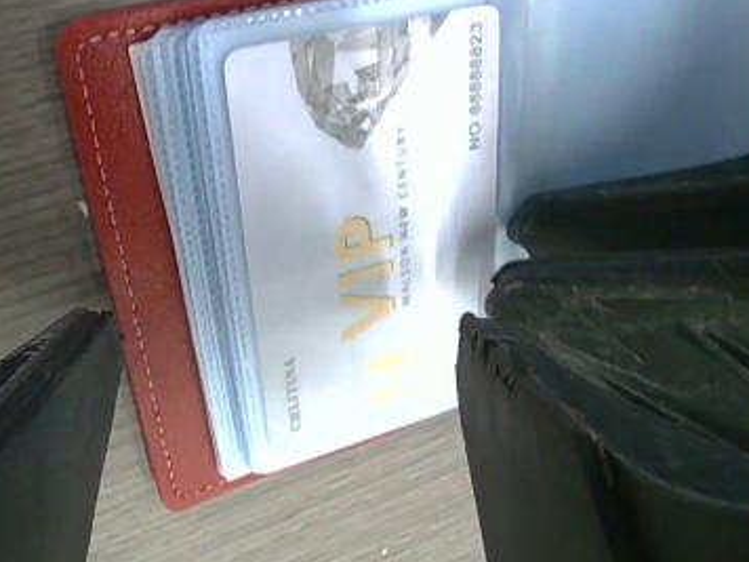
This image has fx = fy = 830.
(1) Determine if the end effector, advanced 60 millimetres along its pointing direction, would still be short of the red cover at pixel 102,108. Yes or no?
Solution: no
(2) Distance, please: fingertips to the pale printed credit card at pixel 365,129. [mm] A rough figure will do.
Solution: 40
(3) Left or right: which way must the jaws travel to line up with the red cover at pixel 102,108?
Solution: left
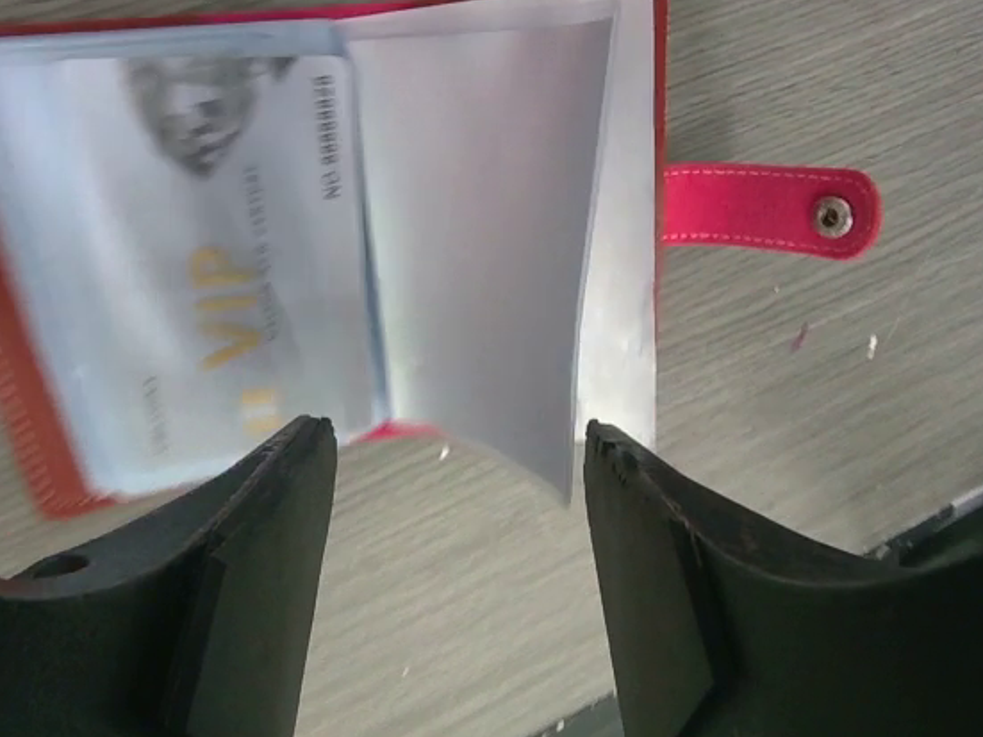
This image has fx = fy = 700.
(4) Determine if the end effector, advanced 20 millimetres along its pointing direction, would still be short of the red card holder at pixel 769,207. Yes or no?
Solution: yes
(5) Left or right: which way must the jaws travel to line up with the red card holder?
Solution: right
